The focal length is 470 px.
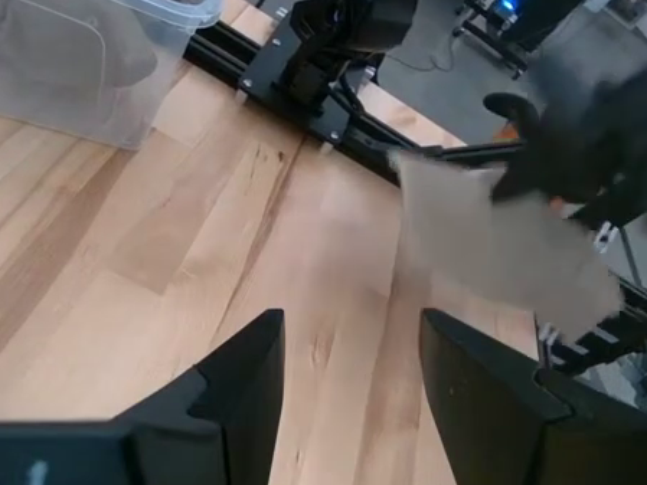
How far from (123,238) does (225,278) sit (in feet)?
0.275

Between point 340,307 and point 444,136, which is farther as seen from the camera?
point 444,136

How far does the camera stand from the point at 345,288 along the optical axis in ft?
1.424

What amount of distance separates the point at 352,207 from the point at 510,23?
379.0cm

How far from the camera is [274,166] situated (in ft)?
1.574

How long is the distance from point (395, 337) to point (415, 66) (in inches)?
117.62

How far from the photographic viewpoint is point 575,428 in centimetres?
5.6

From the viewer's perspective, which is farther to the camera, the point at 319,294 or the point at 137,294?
the point at 319,294

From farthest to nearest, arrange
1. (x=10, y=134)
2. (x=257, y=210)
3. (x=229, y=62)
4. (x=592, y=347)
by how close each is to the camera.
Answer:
1. (x=592, y=347)
2. (x=229, y=62)
3. (x=257, y=210)
4. (x=10, y=134)

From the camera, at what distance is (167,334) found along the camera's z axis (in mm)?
326

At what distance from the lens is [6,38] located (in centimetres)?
30.1

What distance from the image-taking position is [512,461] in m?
0.066

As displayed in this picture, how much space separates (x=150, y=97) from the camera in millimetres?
361

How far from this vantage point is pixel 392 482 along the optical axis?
0.349 m

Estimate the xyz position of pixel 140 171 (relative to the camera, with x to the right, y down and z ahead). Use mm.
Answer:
(-156, -60, 393)

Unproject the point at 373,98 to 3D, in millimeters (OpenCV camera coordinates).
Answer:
(70, -201, 657)

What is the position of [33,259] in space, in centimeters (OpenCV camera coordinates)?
(-19.6, 1.2, 30.9)

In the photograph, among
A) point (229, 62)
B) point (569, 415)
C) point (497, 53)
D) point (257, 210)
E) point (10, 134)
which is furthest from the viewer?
point (497, 53)

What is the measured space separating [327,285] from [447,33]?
12.469ft

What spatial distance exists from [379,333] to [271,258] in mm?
119

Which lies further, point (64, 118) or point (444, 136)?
point (444, 136)

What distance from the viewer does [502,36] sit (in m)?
3.670

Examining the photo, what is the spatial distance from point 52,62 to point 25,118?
69 mm
